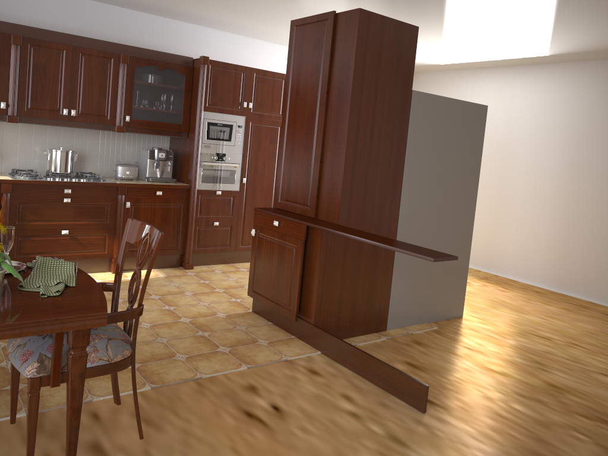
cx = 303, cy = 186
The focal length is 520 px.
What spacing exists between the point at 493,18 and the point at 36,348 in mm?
3933

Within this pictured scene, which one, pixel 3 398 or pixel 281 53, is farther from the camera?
pixel 281 53

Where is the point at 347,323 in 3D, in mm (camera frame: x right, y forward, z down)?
(298, 3587, 942)

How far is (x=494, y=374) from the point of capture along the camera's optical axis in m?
3.25

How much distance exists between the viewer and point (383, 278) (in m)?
3.75

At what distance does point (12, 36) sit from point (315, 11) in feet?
7.99

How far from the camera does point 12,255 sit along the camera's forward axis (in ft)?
13.8

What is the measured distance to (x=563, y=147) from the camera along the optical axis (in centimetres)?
564

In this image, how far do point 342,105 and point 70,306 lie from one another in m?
2.29

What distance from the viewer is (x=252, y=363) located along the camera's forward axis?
10.0 ft

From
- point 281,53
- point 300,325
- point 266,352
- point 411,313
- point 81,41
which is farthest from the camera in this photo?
point 281,53

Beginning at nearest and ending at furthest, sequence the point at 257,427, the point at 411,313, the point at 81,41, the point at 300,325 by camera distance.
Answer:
the point at 257,427
the point at 300,325
the point at 411,313
the point at 81,41

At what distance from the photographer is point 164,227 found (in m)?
4.95

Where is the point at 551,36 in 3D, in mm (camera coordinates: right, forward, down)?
(2170, 4606, -1312)

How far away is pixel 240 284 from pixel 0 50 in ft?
8.91

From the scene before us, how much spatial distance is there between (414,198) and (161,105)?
8.34ft

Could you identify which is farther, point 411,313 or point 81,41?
point 81,41

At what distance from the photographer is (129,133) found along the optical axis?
17.1 ft

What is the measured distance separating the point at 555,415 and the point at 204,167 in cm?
357

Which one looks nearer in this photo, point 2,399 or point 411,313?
point 2,399

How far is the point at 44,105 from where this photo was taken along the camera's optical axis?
4.32 meters

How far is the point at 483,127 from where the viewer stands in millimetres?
4251

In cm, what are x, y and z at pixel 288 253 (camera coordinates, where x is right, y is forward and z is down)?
(-11, 354, 45)
